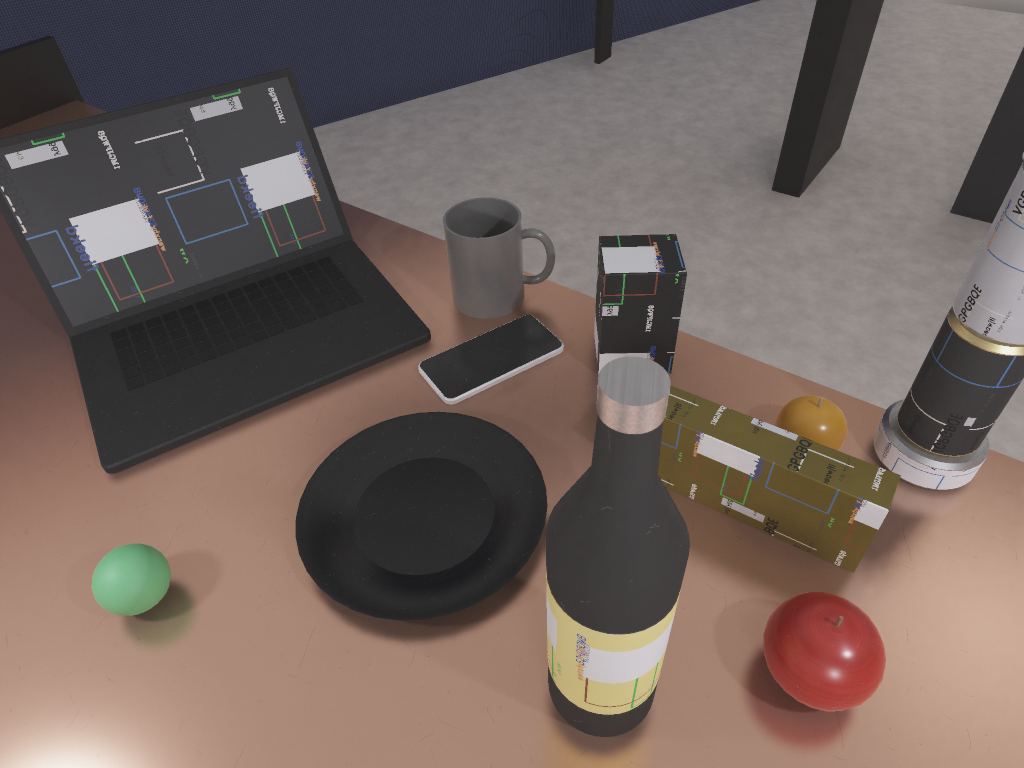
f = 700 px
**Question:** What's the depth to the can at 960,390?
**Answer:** Depth: 54.2 cm.

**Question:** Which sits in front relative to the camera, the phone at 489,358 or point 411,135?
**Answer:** Looks like the phone at 489,358.

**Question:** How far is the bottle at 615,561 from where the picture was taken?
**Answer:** It's roughly 33.9 cm from the lens.

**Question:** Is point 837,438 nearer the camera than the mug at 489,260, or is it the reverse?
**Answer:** That's point 837,438.

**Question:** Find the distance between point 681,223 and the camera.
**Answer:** The depth is 242.5 cm.

